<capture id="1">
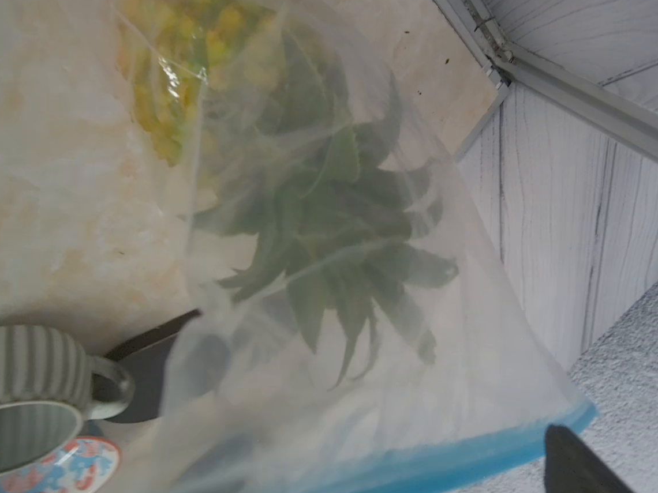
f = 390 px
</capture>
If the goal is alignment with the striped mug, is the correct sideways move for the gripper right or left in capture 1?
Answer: left
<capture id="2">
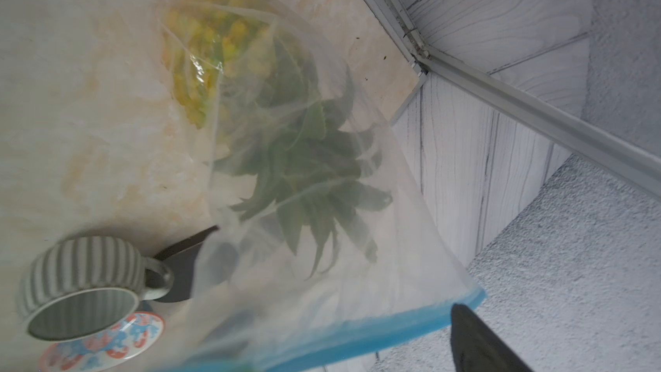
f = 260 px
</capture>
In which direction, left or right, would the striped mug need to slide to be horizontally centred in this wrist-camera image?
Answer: right
